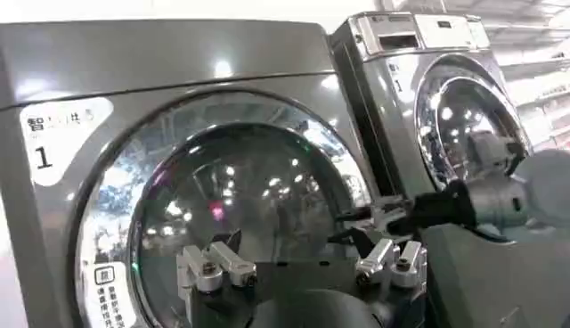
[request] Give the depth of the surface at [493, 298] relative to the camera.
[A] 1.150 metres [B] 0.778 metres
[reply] B
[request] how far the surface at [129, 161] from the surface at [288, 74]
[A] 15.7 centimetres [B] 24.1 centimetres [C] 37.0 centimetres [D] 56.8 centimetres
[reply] C
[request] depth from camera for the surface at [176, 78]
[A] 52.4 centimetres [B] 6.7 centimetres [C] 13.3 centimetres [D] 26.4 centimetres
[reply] A
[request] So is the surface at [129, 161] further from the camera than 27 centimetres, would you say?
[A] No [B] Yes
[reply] B
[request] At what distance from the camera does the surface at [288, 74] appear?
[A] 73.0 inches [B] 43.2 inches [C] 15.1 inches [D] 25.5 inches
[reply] D
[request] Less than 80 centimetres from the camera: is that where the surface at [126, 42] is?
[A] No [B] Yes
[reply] B
